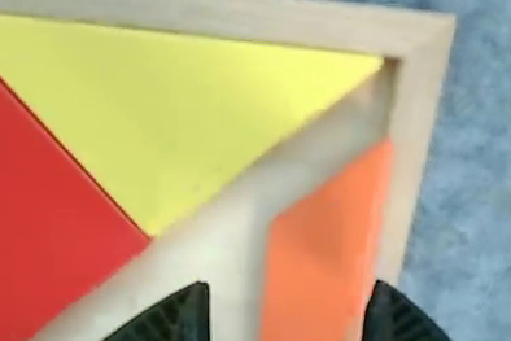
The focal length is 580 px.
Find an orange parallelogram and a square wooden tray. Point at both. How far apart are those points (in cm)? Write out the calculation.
Orange parallelogram: at (326, 263), depth ~ 14.4 cm
Square wooden tray: at (175, 3), depth ~ 12.6 cm
Offset across the image ~ 6.8 cm
Depth offset = 14.4 - 12.6 = 1.8 cm
Total distance = sqrt(offset across the image**2 + depth offset**2) = sqrt(6.8**2 + 1.8**2) = 7.0 cm
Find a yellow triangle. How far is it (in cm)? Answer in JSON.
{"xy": [165, 114], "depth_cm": 13.2}
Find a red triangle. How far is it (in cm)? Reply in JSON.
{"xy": [21, 230], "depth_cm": 14.3}
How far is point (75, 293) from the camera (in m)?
0.15
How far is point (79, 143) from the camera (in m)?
0.14
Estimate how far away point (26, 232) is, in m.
0.14
